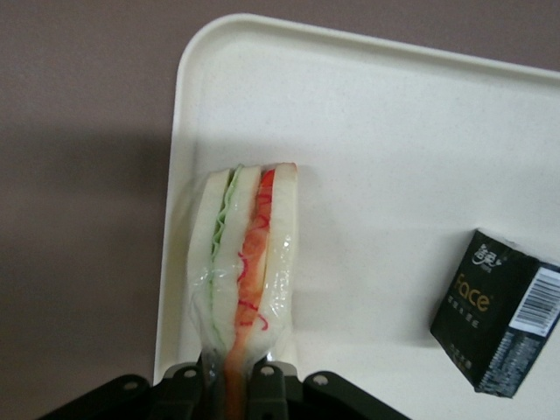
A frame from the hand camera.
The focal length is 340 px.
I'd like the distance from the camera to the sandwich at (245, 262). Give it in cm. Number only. 13
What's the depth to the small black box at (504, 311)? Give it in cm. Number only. 16
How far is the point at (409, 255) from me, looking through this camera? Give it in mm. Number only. 207
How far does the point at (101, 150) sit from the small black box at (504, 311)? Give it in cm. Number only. 23
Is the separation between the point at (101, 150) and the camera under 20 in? yes
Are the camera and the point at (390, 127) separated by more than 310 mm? no
